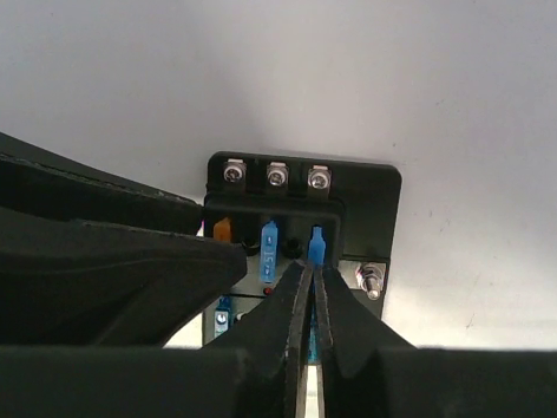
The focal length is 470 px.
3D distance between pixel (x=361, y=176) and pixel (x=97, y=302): 3.8 in
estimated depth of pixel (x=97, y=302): 3.9 in
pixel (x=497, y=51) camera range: 6.1 in
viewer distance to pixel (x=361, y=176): 6.4 in
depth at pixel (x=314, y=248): 6.1 in
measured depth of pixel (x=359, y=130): 6.5 in
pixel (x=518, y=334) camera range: 7.4 in
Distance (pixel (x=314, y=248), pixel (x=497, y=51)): 3.7 in
